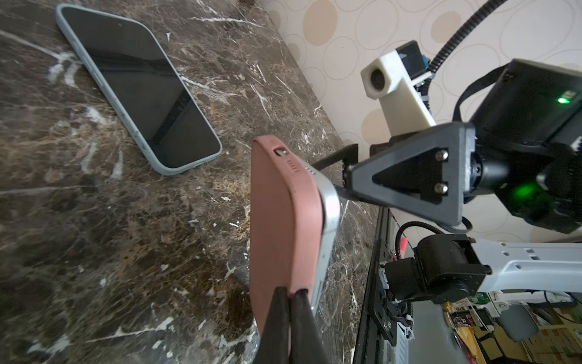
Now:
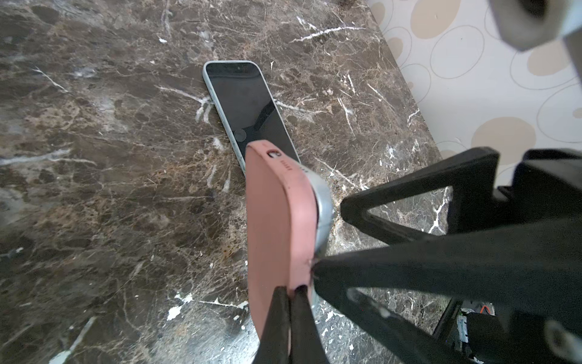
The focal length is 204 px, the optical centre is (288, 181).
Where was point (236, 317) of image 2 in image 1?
[157, 343]
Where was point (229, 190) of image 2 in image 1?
[123, 175]
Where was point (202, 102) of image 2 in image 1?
[59, 58]
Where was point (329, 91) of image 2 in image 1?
[241, 76]
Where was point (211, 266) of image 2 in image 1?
[102, 284]
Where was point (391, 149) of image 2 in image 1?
[306, 136]
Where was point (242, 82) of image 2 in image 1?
[129, 45]
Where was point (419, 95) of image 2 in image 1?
[319, 93]
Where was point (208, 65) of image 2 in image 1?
[66, 10]
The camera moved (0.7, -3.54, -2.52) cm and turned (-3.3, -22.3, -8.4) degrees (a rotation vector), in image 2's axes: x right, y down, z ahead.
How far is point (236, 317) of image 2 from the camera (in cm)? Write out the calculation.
Same point in image 1: (157, 343)
Lens distortion: small, but non-square pixels can throw off triangulation
Estimated depth ≈ 18.3 cm
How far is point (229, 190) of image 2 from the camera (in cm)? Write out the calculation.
Same point in image 1: (123, 175)
Lens distortion: small
With the camera's turn undone = (123, 175) rotated by (3.3, 22.3, 8.4) degrees = (229, 151)
Shift in y = 151 − 190 = -39 px
Pixels from centre = 151 − 181 = -30 px
Depth = (focal length × move down − pixels from centre × move ahead) / shift = (204 × (-3.54) − (-30) × (-2.52)) / (-39) = (-722.16 − 75.6) / (-39) = -797.76 / (-39) = 20.5 cm
